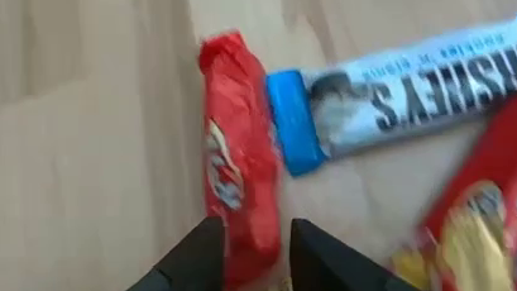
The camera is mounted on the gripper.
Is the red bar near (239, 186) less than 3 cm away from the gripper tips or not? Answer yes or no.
Yes.
